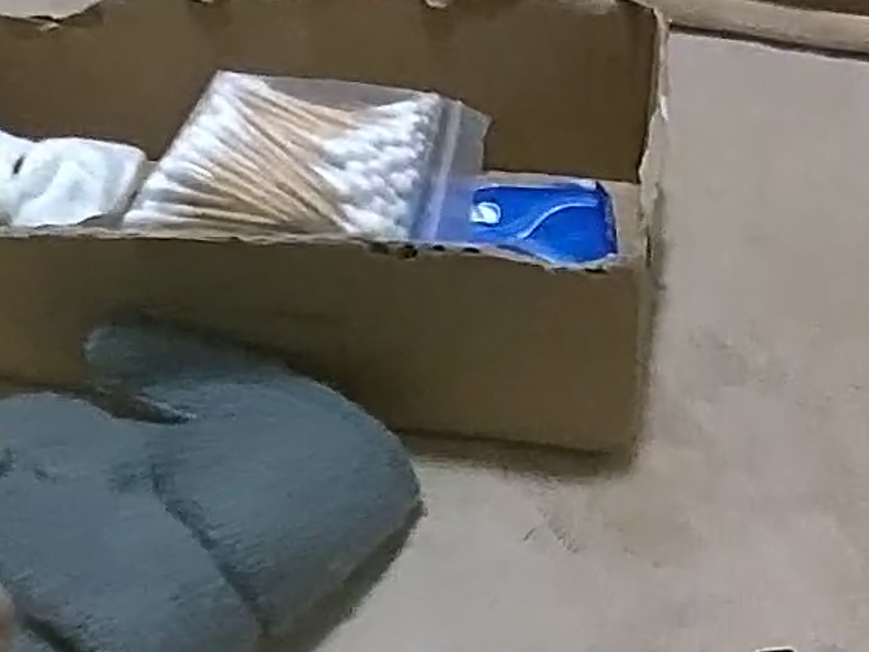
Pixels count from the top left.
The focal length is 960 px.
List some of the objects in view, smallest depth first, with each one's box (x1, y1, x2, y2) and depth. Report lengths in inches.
clear plastic bag: [124, 71, 488, 242]; 10.1 in
blue case: [441, 177, 618, 265]; 10.4 in

